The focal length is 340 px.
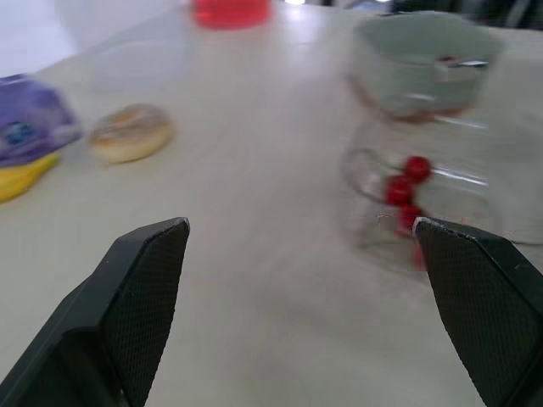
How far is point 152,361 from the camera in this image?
7.2 centimetres

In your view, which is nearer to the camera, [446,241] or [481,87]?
[446,241]

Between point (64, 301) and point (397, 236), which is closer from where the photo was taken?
point (64, 301)

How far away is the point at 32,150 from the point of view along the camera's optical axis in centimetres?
36.2

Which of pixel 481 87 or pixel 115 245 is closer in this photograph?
pixel 115 245

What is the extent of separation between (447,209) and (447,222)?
235 millimetres

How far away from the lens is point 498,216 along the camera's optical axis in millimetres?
289

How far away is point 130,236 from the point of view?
0.253ft

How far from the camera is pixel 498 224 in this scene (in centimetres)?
28.3

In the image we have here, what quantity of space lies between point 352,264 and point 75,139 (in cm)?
35.4

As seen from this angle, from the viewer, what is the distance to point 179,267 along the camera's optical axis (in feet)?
0.299

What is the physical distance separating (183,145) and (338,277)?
0.235 m

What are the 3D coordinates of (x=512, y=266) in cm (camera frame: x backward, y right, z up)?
(-6.6, 4.8, -1.2)

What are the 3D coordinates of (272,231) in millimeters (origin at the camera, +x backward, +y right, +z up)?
(-287, 0, -22)

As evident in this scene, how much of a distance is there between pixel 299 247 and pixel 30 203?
27.4 centimetres

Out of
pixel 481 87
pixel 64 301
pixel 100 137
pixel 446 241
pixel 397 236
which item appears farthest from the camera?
pixel 481 87

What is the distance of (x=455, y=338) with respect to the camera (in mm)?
80

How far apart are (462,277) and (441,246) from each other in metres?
0.011

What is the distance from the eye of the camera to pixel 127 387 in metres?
0.063

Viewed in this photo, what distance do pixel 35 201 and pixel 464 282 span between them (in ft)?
1.252

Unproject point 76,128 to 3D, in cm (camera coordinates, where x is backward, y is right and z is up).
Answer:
(-39.8, -23.7, 9.2)

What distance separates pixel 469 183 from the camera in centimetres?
31.8

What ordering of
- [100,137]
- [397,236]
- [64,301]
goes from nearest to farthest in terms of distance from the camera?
[64,301] → [397,236] → [100,137]
